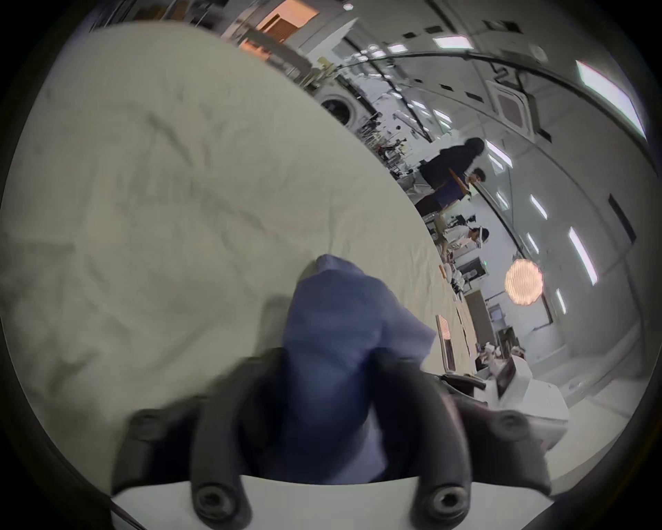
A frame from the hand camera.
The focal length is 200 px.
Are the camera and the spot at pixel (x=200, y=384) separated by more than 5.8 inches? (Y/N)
N

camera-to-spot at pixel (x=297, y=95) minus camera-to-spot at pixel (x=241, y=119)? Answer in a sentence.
Measured from the camera, the spot at pixel (x=297, y=95) sits behind the spot at pixel (x=241, y=119) by 11.5 inches.

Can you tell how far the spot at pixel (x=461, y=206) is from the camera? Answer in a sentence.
The z-distance from the camera to the spot at pixel (x=461, y=206) is 176.8 inches.

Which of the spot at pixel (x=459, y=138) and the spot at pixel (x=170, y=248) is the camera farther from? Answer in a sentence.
Depth comparison of the spot at pixel (x=459, y=138) and the spot at pixel (x=170, y=248): the farther is the spot at pixel (x=459, y=138).

